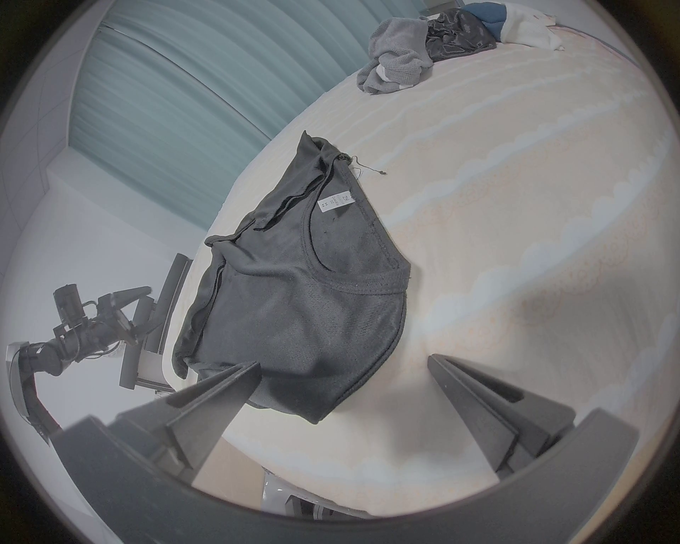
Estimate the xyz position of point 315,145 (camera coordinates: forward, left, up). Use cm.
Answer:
(25.0, 3.8, 19.9)

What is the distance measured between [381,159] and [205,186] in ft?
7.17

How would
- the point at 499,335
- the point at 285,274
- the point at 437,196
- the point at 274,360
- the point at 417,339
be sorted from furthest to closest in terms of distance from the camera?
the point at 285,274 > the point at 274,360 > the point at 437,196 > the point at 417,339 > the point at 499,335

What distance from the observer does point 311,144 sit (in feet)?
0.82

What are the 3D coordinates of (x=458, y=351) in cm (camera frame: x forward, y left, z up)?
(7.0, -5.4, -3.6)

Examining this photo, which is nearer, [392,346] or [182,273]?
[392,346]

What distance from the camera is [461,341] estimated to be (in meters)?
0.07

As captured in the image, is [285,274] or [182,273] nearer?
[285,274]

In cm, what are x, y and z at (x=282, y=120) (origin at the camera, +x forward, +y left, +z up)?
(113.5, 44.3, 118.4)

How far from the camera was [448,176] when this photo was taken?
109 mm

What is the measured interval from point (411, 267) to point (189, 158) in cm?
216.8

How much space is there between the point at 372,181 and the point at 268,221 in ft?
0.52

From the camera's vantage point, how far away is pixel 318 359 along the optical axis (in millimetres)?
113

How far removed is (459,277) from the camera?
0.08m

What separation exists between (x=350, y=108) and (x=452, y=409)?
0.47 m

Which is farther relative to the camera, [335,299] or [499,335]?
[335,299]

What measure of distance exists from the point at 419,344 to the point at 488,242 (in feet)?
0.21

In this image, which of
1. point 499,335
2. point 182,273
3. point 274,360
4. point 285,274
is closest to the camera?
point 499,335

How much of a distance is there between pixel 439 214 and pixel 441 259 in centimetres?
3.2

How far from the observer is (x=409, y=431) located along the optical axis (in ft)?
0.22

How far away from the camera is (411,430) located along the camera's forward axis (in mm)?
66

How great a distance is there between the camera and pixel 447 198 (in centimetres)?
10.4

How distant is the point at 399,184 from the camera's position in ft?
0.44
